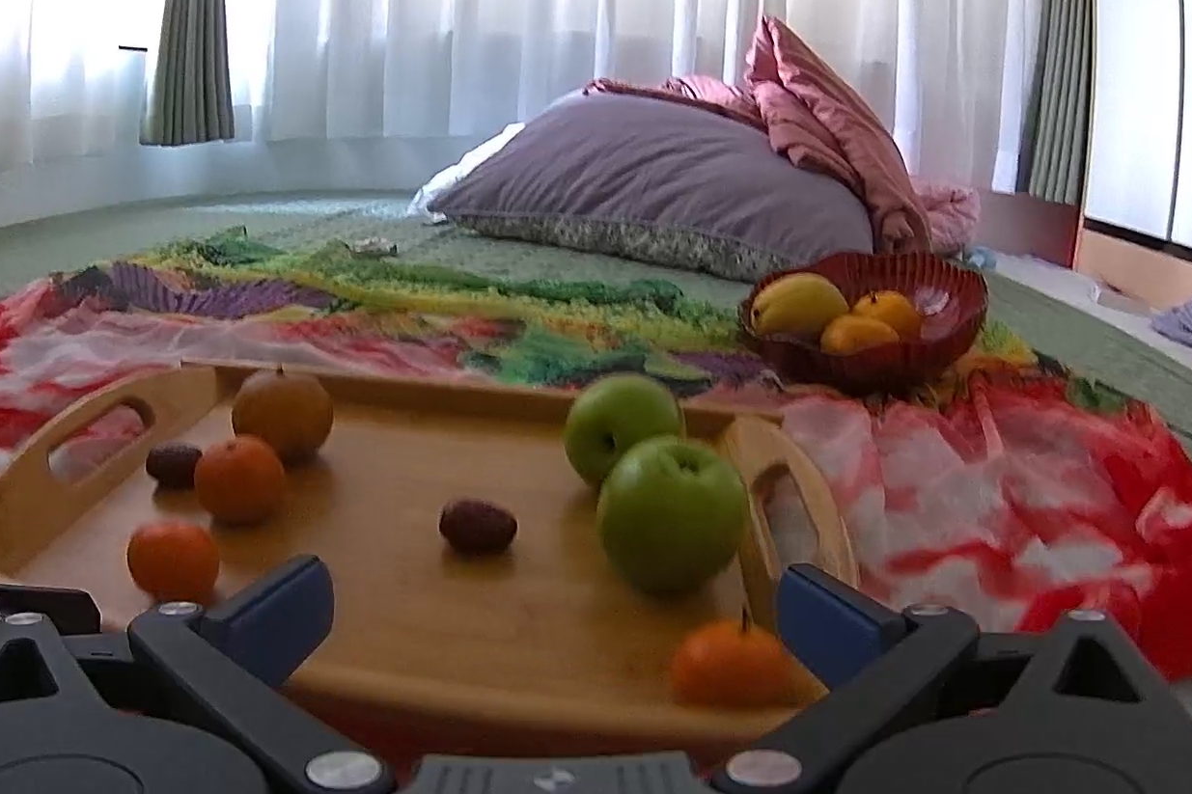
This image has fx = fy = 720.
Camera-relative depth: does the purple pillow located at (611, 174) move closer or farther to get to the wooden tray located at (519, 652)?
closer
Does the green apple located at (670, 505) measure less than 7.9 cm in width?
yes
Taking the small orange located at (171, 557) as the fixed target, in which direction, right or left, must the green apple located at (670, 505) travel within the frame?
left
